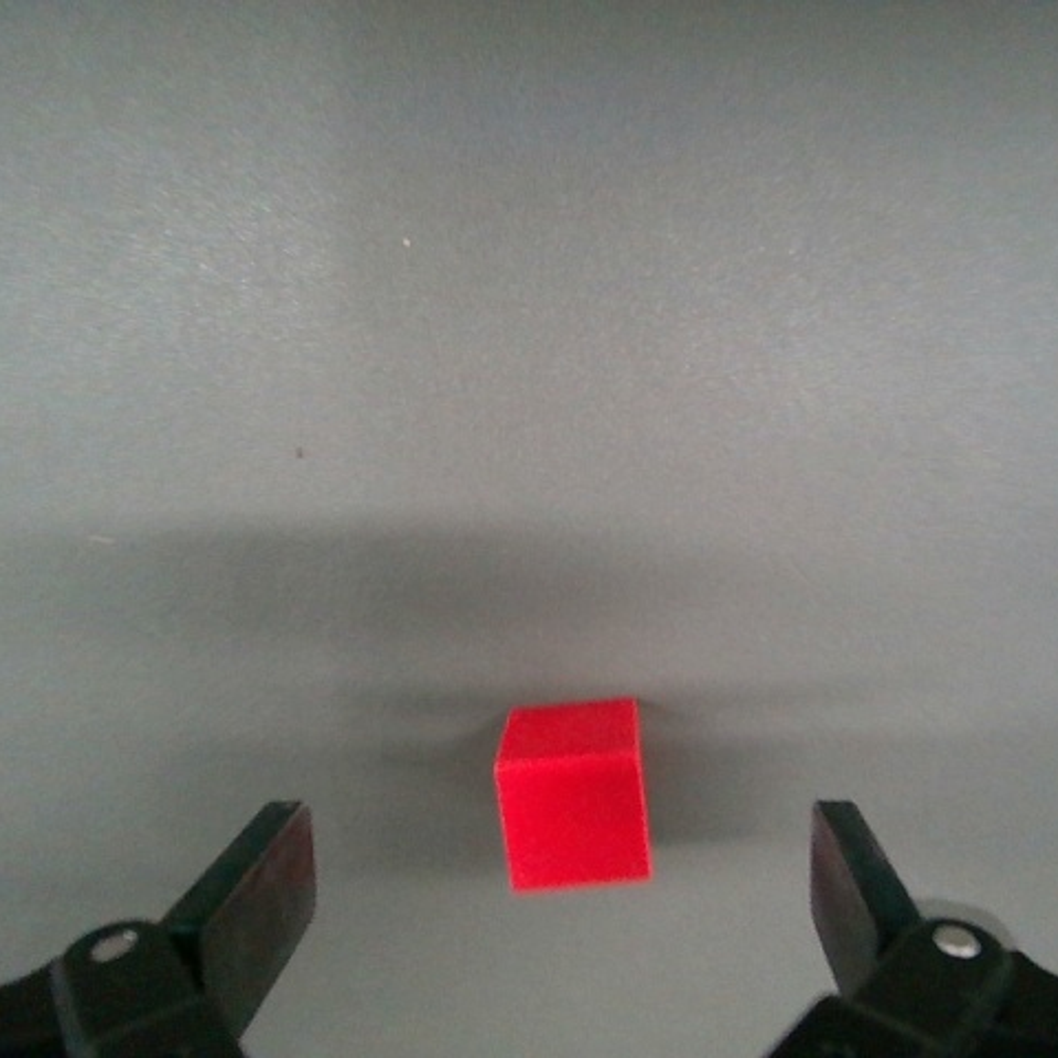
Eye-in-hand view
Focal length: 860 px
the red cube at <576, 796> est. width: 4 centimetres
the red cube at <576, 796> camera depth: 20 centimetres
